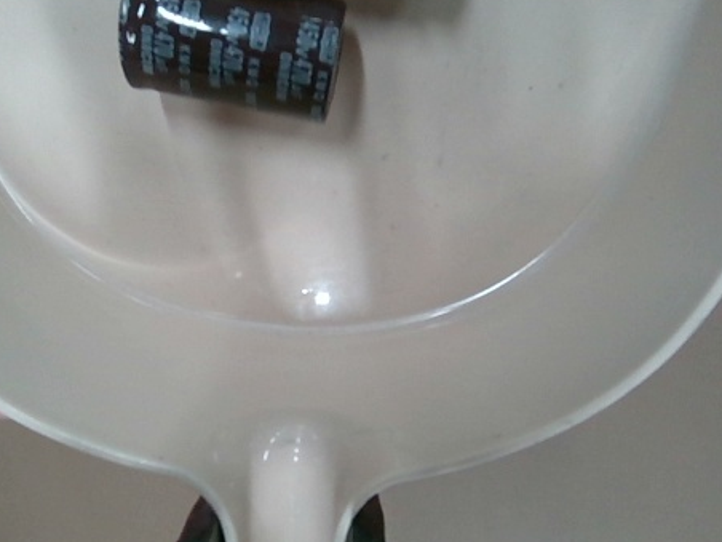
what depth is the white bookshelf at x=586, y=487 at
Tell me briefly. I can't spot any white bookshelf.
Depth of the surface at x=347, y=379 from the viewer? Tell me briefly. Measured from the camera, the surface at x=347, y=379 is 17.4cm away.
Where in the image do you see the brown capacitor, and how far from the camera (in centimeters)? x=234, y=64, 15.7cm
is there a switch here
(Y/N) N
